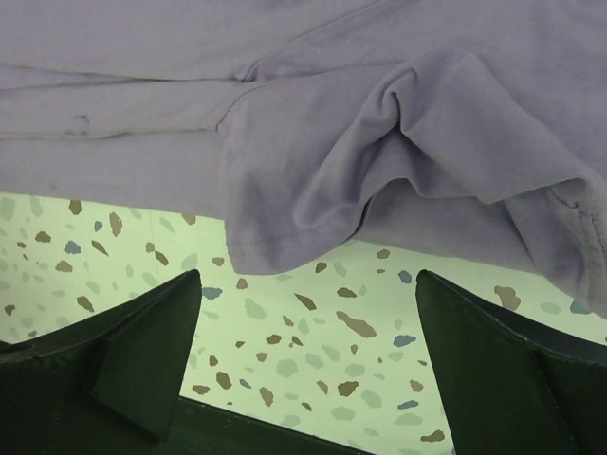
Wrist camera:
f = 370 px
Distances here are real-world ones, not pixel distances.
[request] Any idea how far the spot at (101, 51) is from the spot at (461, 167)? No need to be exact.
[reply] about 9 inches
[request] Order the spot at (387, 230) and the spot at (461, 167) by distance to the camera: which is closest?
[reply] the spot at (461, 167)
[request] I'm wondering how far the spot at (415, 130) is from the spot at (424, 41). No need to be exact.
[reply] about 2 inches
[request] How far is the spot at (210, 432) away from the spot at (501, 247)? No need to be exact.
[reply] about 12 inches
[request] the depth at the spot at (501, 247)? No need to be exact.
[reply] about 8 inches
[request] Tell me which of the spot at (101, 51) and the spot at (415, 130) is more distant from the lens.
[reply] the spot at (101, 51)
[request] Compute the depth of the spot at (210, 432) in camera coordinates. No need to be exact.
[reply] about 14 inches
